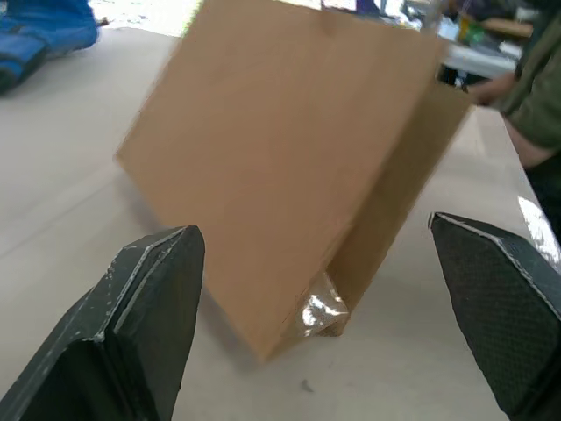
- camera range to the surface at <299, 242> (centimeters): 15.4
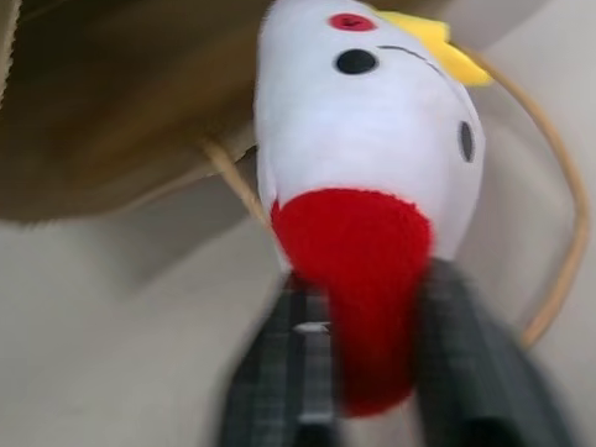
- camera range to the surface at <239, 257> (centimeters): 14.4
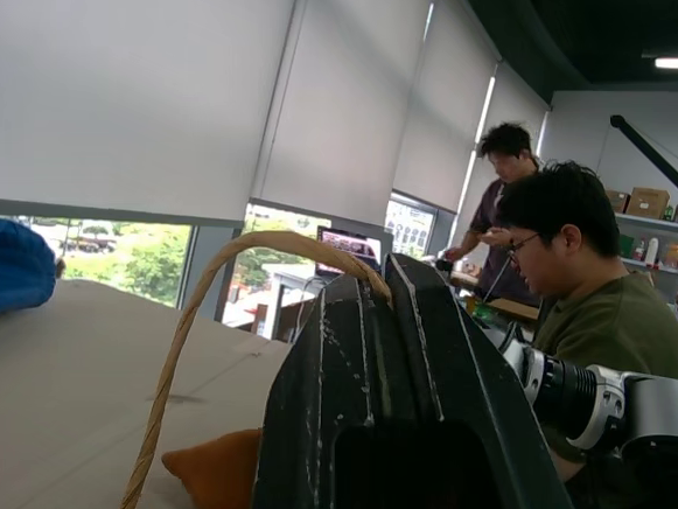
- camera range to the surface at <613, 284> (centimeters): 79.1
